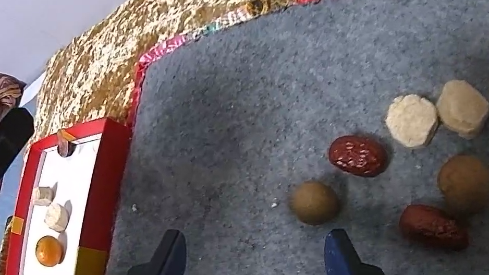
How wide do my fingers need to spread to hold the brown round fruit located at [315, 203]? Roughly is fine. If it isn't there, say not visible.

~2 cm

